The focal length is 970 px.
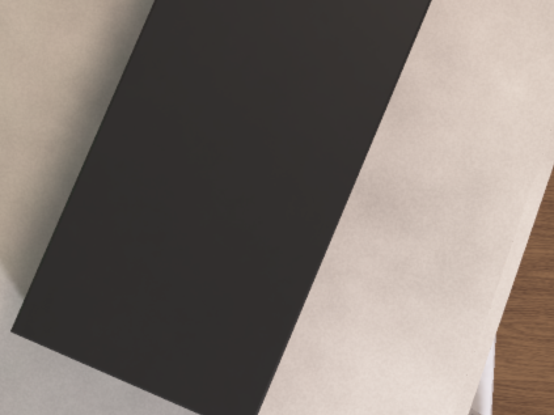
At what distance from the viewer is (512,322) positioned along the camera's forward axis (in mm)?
1432

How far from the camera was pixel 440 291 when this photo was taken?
0.290 m

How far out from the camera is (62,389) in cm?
28.2

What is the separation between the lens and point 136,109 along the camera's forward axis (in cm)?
24.8

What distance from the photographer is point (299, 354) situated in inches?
11.30

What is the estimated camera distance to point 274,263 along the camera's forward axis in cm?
24.9

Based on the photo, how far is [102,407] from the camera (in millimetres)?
282

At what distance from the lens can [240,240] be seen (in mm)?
248
